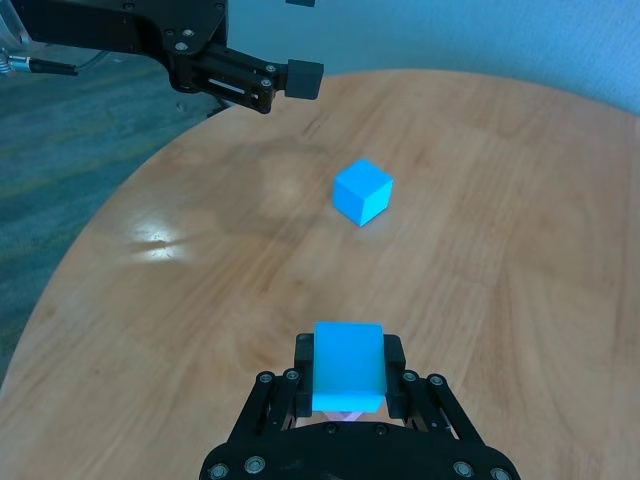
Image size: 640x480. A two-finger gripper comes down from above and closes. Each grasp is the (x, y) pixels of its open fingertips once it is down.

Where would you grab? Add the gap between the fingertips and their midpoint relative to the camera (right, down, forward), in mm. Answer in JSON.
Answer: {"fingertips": [[318, 178], [405, 226]], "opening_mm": 79, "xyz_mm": [30, -31, 299]}

